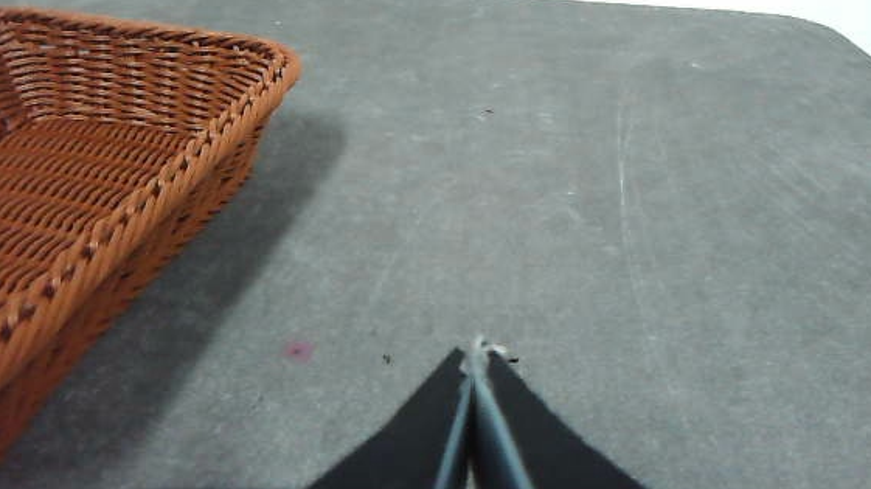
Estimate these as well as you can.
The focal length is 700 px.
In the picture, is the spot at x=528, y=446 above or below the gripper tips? Below.
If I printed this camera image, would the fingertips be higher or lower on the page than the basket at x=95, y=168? Lower.
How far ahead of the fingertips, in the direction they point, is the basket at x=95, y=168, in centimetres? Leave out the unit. 23.7
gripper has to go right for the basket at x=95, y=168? No.
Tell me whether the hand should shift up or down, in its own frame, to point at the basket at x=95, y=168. down
